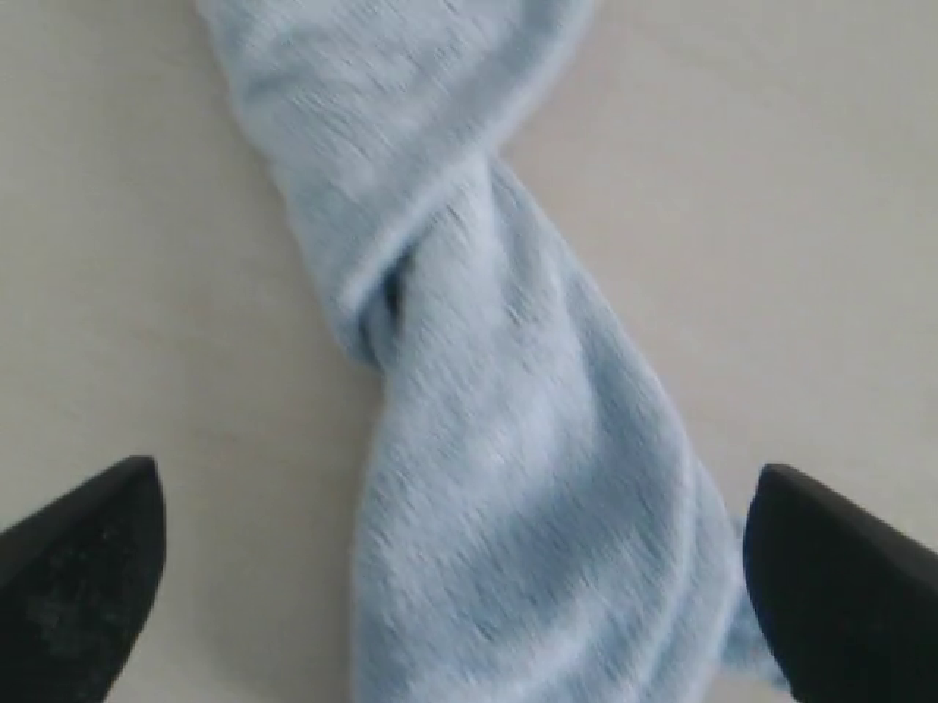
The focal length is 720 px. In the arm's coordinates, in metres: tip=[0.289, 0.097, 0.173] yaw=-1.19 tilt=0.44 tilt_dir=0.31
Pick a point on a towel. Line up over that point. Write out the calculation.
Towel: at (548, 557)
Going straight down, the gripper lands at: (445, 443)
Gap right in the image ≈ 0.037 m
Gap up in the image ≈ -0.039 m
Image right, in the arm's axes = (cos(yaw), sin(yaw)) = (cos(-1.19), sin(-1.19)) = (0.372, -0.928)
Image up, in the arm's axes = (-sin(yaw), cos(yaw)) = (0.928, 0.372)
Move = gap right · image right + gap up · image up = 0.037 · (0.372, -0.928) + (-0.039) · (0.928, 0.372) = (-0.022, -0.049) m
Goal = tip + move = (0.289, 0.097) + (-0.022, -0.049) = (0.267, 0.048) m
Length of the move = √((-0.022)² + (-0.049)²) = 0.054 m
Lined up before the move (within 0.02 m)? 0.054 ≥ 0.02, so no
